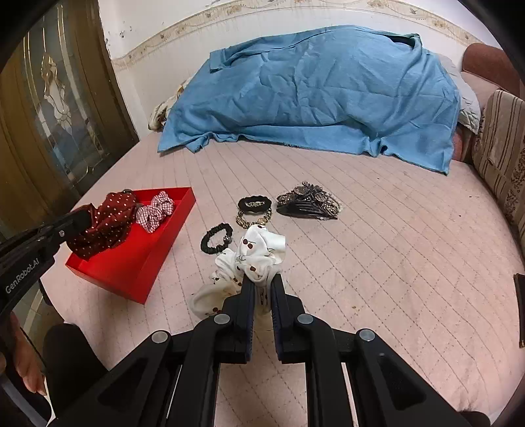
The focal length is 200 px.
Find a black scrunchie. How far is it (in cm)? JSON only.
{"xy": [205, 248], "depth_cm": 30.5}
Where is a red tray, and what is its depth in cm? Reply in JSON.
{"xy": [126, 270], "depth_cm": 28.9}
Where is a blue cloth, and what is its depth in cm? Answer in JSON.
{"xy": [352, 89], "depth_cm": 38.7}
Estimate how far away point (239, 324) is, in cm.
7.7
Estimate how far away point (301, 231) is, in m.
0.310
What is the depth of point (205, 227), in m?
0.342
